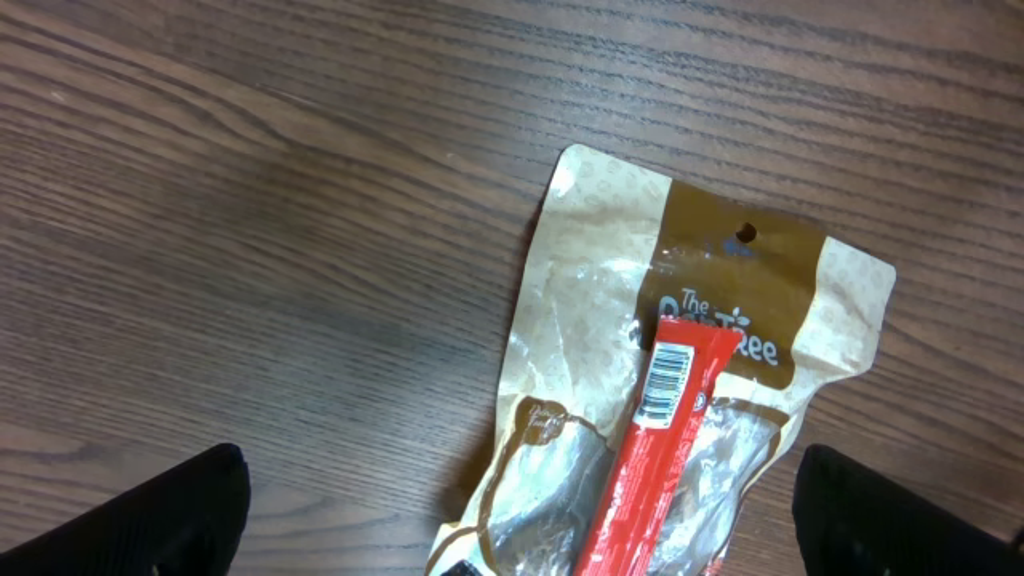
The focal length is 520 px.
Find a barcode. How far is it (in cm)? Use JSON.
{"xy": [674, 354], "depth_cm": 19.0}
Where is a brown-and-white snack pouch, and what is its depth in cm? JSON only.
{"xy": [648, 248], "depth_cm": 19.9}
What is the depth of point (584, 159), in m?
0.195
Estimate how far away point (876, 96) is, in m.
0.196
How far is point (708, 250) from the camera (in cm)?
20.0
